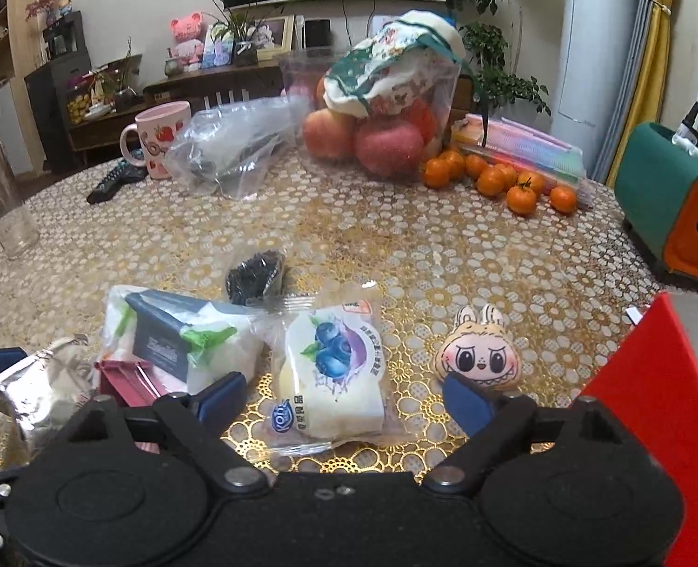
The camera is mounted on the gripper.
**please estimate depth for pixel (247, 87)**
Pixel (247, 87) lies at roughly 1550 millimetres from the camera.

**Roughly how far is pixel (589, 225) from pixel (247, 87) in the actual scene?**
Straight-line distance, pixel (589, 225) to pixel (247, 87): 1745 millimetres.

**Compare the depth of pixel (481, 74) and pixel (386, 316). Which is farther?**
Of pixel (481, 74) and pixel (386, 316), the camera is farther from pixel (481, 74).

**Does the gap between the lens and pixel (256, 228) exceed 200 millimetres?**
yes

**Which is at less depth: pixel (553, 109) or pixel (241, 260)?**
Of pixel (553, 109) and pixel (241, 260), nearest the camera position is pixel (241, 260).

